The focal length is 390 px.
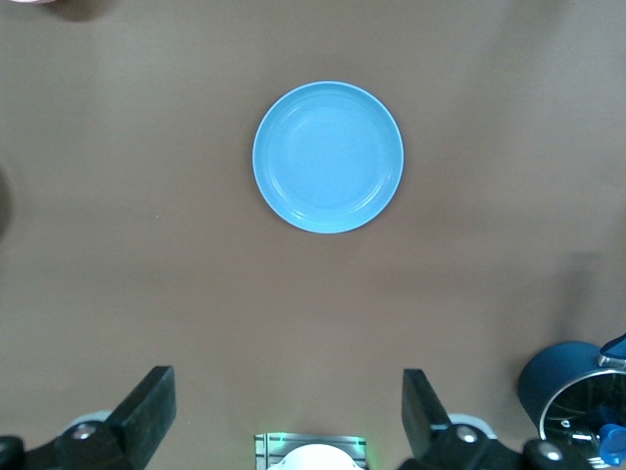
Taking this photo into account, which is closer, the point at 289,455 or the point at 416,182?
the point at 416,182

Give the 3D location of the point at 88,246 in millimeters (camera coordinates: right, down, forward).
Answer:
(-339, 17, 586)

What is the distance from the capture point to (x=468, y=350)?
24.00 inches

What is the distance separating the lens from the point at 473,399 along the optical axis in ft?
2.085

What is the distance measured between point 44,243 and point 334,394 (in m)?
0.513

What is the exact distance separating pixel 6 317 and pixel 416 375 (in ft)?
2.392

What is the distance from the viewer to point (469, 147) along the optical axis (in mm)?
522

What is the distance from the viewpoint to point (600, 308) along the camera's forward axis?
1.902 ft

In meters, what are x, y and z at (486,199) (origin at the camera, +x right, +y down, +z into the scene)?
(0.244, -0.049, 0.541)

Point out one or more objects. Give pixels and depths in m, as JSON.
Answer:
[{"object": "light blue plate", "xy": [329, 158], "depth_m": 0.531}, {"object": "dark blue lidded pot", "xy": [582, 397], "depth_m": 0.545}]

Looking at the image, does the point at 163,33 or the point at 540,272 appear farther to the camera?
the point at 540,272

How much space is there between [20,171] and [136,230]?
18.2 cm

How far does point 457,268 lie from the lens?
0.571 metres

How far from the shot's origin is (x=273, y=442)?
67.7 cm

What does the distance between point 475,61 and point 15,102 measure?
0.617 m

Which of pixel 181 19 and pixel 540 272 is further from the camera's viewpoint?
pixel 540 272

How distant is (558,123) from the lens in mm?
508

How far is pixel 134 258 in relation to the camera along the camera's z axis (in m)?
0.589
